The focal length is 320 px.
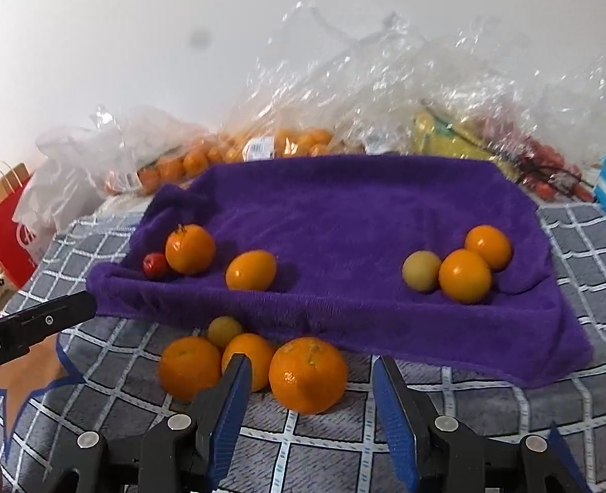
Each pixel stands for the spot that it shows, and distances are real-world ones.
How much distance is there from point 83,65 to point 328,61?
507mm

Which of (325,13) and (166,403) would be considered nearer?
(166,403)

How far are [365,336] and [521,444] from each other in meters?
0.116

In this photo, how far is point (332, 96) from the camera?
38.9 centimetres

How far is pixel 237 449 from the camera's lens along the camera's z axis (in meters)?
0.141

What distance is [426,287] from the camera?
193mm

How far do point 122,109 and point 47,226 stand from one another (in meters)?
0.389

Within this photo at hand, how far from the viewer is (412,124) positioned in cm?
34.1

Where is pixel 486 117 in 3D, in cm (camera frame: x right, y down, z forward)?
(20.4, -15.2, 29.3)

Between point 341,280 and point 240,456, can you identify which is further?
point 341,280

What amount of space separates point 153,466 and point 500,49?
540mm

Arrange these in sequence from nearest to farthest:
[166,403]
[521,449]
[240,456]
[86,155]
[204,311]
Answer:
[521,449] < [240,456] < [166,403] < [204,311] < [86,155]

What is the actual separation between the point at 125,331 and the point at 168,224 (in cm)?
11.6

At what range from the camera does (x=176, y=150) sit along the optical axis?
44.3 cm

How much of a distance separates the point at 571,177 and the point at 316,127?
1.107 feet

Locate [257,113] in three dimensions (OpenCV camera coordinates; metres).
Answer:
(-0.064, -0.190, 0.417)

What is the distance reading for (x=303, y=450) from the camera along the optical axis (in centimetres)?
13.5

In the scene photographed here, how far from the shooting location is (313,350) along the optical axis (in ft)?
0.508

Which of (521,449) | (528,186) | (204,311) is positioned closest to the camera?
(521,449)

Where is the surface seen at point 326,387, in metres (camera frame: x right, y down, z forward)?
(0.011, 0.069, 0.143)

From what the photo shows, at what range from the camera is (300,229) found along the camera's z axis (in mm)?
288

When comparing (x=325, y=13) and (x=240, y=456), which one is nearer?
(x=240, y=456)

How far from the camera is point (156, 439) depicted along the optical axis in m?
0.062
